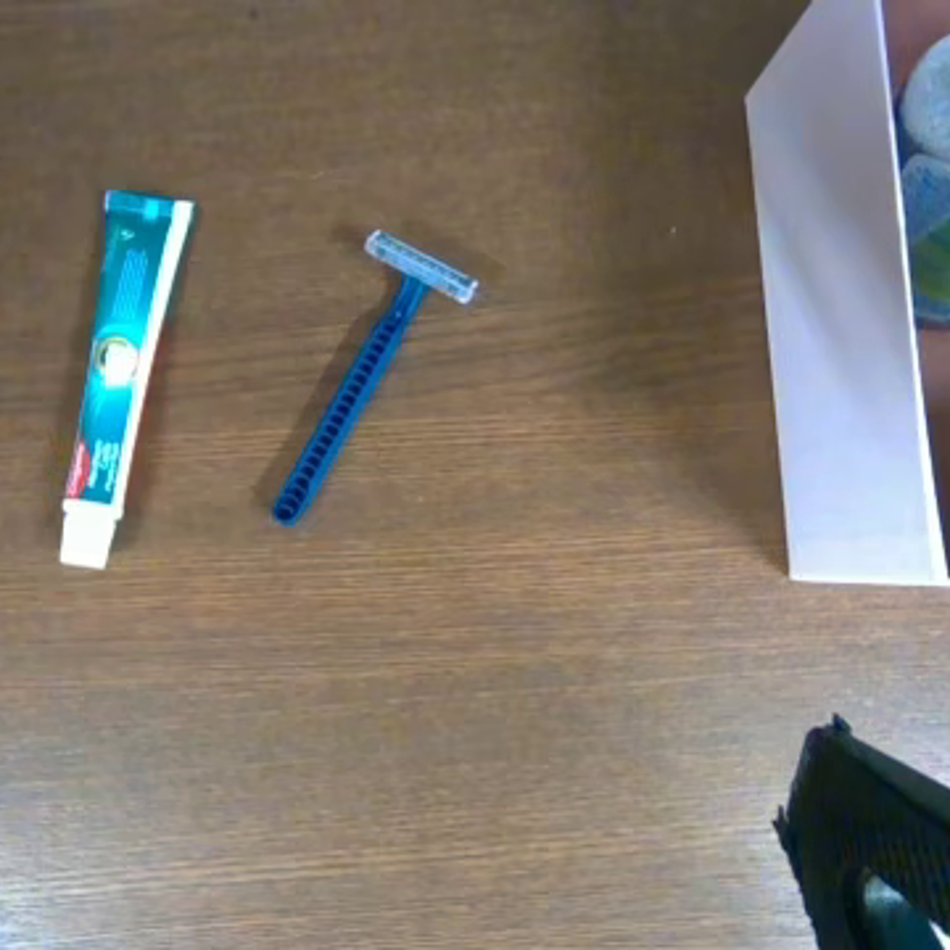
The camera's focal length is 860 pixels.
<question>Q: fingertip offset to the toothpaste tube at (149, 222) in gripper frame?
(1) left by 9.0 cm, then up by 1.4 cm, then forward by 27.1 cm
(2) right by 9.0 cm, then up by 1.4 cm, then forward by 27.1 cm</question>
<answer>1</answer>
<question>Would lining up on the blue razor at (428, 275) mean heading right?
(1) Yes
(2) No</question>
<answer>1</answer>
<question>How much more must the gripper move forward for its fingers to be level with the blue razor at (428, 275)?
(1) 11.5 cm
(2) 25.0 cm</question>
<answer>2</answer>
